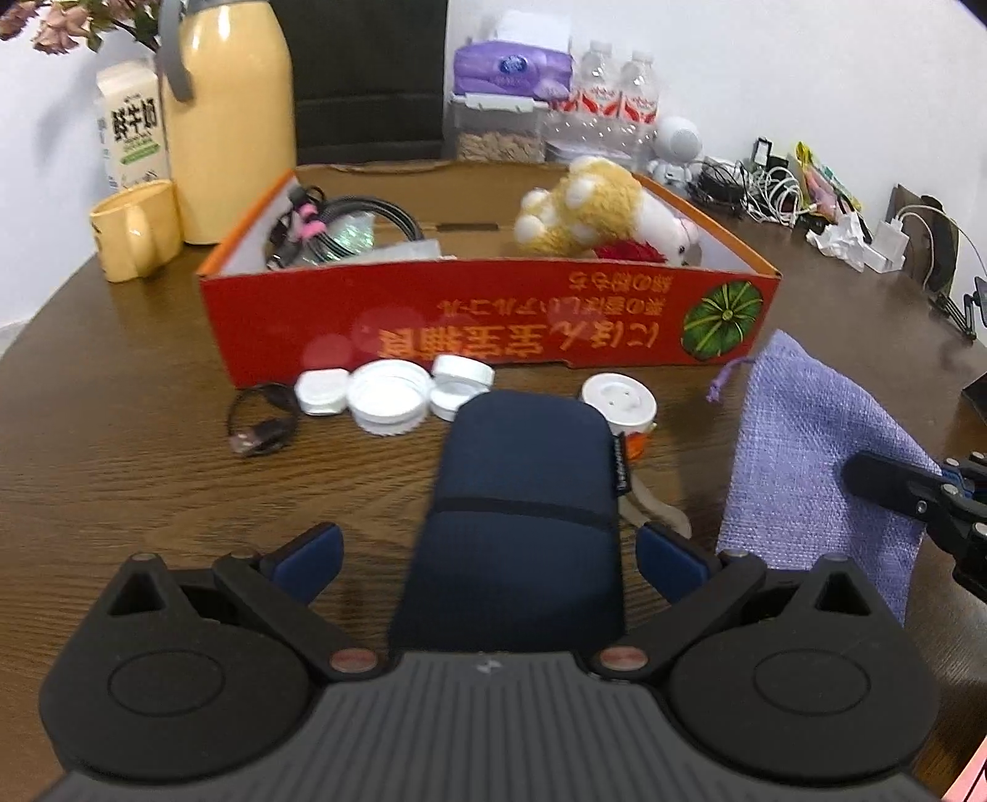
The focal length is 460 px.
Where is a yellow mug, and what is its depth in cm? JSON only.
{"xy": [136, 232], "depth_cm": 28.4}
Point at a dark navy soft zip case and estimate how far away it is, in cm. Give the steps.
Position in the image: (519, 494)
Edge pixels: (424, 520), (619, 522)
Span in the image = √((619 - 424)² + (522 - 520)²) = 195 px
Real span ≈ 6.8 cm
Depth = focal length · real span / span in the image = 460 · 6.8 / 195 = 16.0 cm
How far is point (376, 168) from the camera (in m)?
0.355
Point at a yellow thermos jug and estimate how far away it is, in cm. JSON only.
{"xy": [226, 118], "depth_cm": 30.5}
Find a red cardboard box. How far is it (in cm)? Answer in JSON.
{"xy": [494, 327], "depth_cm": 22.9}
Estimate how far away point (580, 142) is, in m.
0.559
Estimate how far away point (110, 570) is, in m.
0.141
